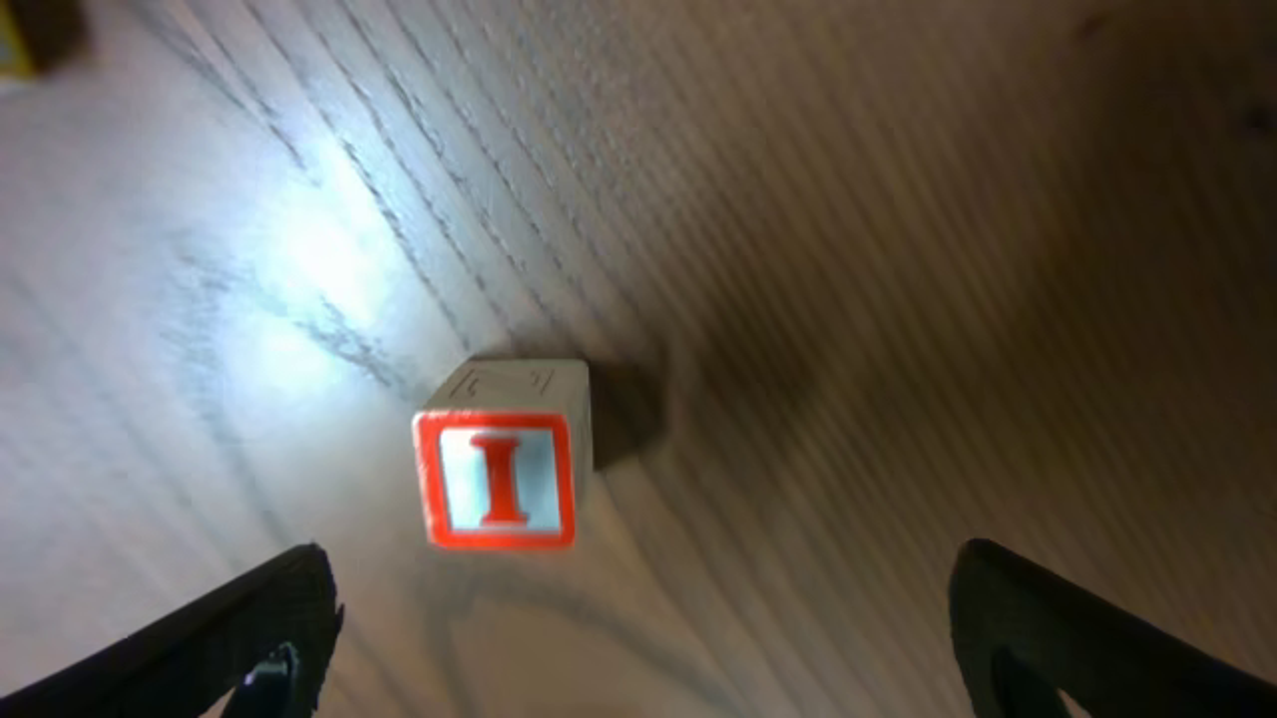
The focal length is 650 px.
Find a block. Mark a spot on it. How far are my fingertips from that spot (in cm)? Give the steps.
Where the fingertips would meet: at (631, 593), depth ≈ 9.5 cm
Block: at (503, 439), depth ≈ 12.0 cm
Ahead = object depth − fingertip depth = 12.0 − 9.5 = 2.5 cm
Right of the fingertips ≈ -2.4 cm
Down from the fingertips ≈ -1.9 cm
Total distance = √(ahead² + right² + down²) = √(2.5² + (-2.4)² + (-1.9)²) = 4.0 cm
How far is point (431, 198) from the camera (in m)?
0.136
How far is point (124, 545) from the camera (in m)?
0.169
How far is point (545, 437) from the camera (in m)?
0.119
